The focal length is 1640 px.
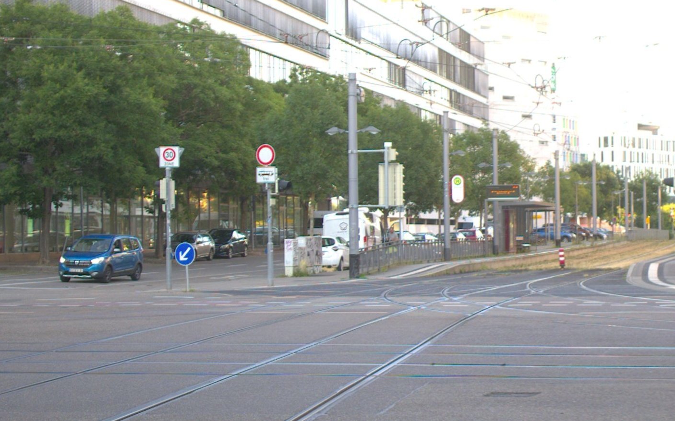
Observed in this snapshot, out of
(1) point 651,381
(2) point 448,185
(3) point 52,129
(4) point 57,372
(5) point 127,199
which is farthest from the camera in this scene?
(2) point 448,185

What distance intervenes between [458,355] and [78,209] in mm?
49122

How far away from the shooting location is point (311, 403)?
15.2 m

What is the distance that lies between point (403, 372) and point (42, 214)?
50.8m

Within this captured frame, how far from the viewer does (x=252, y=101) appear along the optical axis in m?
77.0

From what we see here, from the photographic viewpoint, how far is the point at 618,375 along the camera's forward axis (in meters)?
18.1

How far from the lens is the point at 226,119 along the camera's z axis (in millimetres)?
78012

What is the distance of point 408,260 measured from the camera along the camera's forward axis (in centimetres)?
6068

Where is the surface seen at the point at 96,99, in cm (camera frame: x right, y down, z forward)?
(-896, -412, 6132)

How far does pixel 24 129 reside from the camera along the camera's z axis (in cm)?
6265

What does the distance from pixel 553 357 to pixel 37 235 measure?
55.9 metres

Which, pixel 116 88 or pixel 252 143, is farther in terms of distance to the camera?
pixel 252 143

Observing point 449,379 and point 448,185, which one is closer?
point 449,379

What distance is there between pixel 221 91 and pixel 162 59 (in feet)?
30.6

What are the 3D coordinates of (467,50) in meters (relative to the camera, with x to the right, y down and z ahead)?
(2.75, -3.36, 34.64)

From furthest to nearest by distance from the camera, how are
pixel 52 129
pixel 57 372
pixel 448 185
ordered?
pixel 448 185 > pixel 52 129 > pixel 57 372

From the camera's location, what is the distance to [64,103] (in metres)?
61.8

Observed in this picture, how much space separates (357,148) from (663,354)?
43.0m

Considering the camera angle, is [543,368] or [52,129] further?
[52,129]

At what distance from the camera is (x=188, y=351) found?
73.3 feet

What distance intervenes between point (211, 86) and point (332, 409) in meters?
60.6

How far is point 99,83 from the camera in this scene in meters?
61.8

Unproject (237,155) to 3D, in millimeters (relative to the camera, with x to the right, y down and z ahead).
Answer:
(-4699, -2582, 77804)
